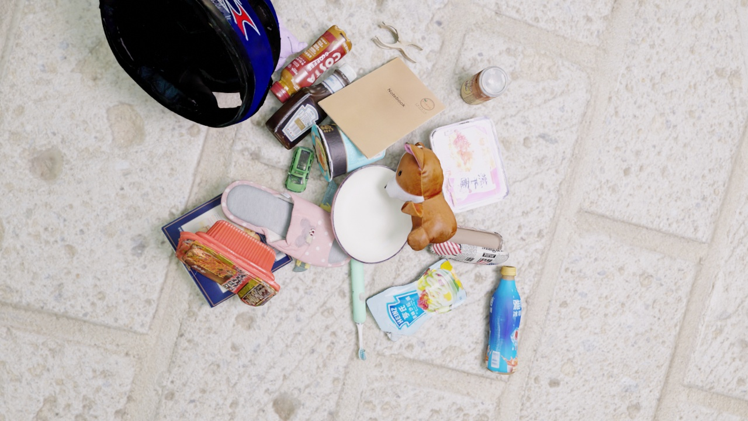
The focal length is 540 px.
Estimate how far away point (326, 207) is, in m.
1.056
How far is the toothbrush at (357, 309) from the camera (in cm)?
107.9
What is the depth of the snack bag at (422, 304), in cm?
109.4
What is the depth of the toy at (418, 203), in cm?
101.7
